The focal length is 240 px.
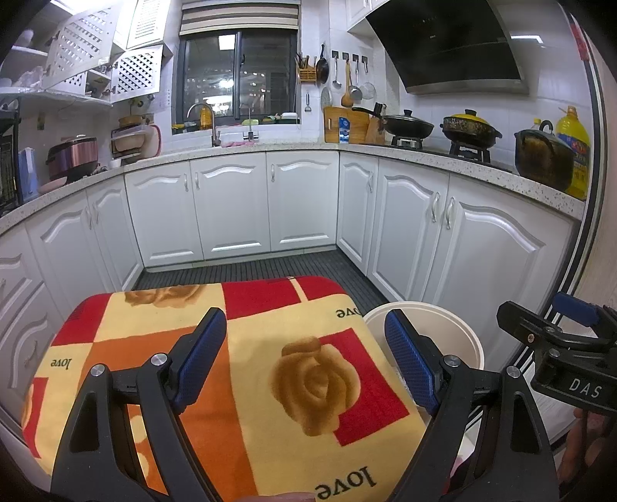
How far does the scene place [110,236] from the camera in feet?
3.078

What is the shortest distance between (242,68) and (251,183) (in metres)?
1.205

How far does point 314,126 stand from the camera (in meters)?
1.791

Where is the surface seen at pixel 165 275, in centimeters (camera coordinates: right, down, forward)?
(-93.6, 15.2, 138.7)

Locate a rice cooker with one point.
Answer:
(71, 156)

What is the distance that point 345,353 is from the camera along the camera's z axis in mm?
291

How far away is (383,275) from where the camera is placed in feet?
3.722

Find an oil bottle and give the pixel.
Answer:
(575, 143)

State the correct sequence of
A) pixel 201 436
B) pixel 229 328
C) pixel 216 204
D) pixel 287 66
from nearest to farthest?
1. pixel 201 436
2. pixel 229 328
3. pixel 216 204
4. pixel 287 66

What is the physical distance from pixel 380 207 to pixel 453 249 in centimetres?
47.6

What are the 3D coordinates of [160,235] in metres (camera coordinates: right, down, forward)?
(-0.931, -0.106, 1.319)

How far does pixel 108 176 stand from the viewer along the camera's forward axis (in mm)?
877

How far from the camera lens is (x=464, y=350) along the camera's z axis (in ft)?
1.256

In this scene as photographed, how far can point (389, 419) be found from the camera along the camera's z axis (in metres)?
0.198

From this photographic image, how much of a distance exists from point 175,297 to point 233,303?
0.117 meters

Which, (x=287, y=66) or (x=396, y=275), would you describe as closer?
(x=396, y=275)

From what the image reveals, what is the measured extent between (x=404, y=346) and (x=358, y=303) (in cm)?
113.7

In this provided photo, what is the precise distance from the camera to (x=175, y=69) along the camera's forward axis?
1295mm

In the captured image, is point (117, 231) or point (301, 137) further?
point (301, 137)
